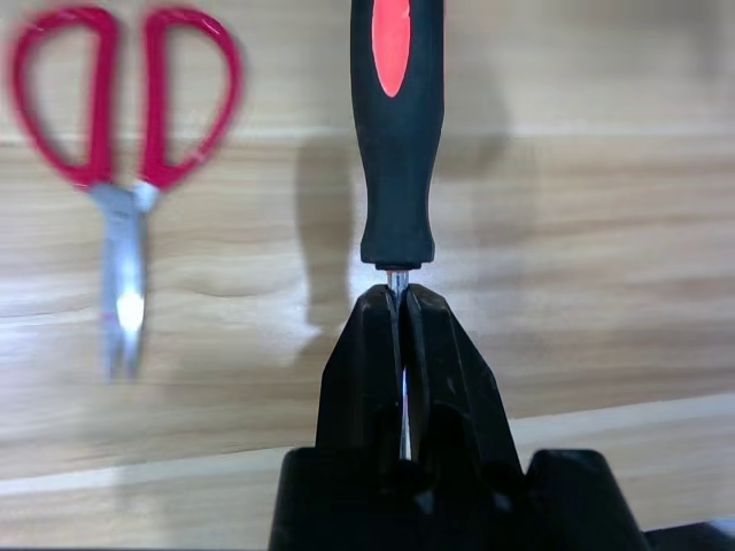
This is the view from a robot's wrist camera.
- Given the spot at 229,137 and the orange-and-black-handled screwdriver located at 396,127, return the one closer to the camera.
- The orange-and-black-handled screwdriver located at 396,127.
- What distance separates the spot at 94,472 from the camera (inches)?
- Roughly 6.7 inches.
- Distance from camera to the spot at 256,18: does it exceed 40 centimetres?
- No.
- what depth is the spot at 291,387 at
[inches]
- Roughly 7.3 inches.
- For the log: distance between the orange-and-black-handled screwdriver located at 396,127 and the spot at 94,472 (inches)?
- Roughly 6.6 inches.
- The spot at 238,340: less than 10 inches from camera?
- Yes.
